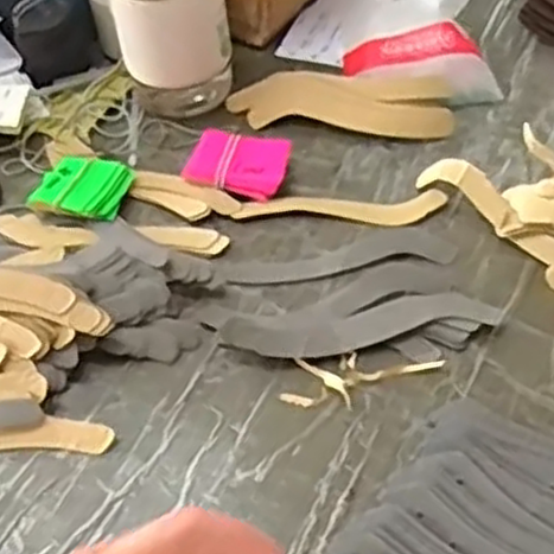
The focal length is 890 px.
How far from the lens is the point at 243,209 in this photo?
24.38 inches

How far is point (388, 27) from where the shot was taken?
69.5cm

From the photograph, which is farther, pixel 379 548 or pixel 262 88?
pixel 262 88

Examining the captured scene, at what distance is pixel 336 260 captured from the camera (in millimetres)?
588

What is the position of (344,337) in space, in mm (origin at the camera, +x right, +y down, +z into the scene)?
(41, 37, 539)

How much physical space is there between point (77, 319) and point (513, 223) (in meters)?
0.284

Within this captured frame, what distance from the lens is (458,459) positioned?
0.474 m

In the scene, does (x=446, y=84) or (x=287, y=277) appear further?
(x=446, y=84)

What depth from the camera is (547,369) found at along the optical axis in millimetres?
521

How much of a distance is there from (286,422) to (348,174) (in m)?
0.205

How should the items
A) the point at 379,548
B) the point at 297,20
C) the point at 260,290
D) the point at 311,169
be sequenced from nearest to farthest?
the point at 379,548
the point at 260,290
the point at 311,169
the point at 297,20

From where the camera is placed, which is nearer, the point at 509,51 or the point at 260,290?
the point at 260,290

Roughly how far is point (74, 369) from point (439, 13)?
38.6 cm

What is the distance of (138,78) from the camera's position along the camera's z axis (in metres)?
0.681

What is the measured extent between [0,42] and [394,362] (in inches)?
17.31

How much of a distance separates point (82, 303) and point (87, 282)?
0.026 m

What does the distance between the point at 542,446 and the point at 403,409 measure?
0.258 ft

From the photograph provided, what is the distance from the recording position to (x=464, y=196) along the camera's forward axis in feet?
1.982

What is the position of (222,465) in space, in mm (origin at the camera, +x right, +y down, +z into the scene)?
(-30, 105, 497)

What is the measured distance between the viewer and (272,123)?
2.226ft

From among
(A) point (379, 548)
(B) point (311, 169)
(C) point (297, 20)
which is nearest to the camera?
(A) point (379, 548)

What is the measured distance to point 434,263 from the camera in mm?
579

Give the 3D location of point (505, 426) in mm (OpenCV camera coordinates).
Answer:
(125, 82, 489)
